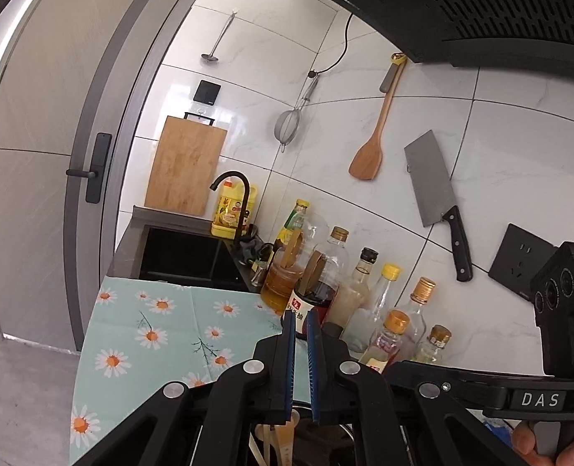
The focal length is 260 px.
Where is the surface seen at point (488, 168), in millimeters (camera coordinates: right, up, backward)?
(329, 115, -319)

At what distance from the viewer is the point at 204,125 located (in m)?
0.891

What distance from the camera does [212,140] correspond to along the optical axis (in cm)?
92.5

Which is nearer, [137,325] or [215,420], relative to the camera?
[215,420]

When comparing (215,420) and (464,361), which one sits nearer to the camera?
(215,420)

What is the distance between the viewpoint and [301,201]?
717 mm

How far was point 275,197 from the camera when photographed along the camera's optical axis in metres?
0.991

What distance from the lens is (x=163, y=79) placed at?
768mm

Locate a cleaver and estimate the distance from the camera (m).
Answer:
(434, 184), 0.401 m

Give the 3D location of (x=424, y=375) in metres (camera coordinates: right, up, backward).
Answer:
(0.077, -0.080, -0.113)

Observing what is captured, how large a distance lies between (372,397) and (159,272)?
3.270 feet

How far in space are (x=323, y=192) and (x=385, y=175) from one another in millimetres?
226

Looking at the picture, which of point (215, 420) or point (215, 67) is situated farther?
point (215, 67)

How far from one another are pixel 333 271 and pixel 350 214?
0.544ft

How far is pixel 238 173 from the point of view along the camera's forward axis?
853 mm

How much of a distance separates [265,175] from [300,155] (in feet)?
0.786

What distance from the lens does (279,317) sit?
601mm

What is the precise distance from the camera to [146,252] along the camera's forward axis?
0.715m
